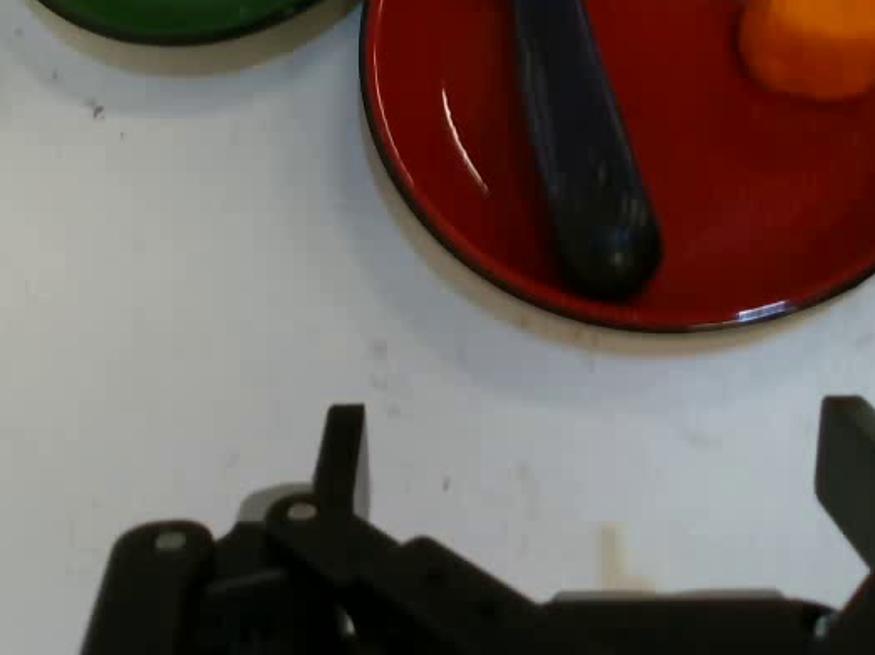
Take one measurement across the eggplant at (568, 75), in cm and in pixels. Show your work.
Actual size ~ 3.4 cm
Endpoints: (520, 88), (603, 67)
Size in pixels = sqrt((603 - 520)**2 + (88 - 67)**2) = 86 px
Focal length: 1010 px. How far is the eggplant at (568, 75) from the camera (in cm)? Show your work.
Depth = focal length * actual size / size in pixels = 1010 * 3.4 / 86 = 39.9 cm
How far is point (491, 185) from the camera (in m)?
0.43
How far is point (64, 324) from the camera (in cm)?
46.1
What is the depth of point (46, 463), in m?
0.45
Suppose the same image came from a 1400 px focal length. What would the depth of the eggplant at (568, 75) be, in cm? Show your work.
Depth = focal length * actual size / size in pixels = 1400 * 3.4 / 86 = 55.3 cm
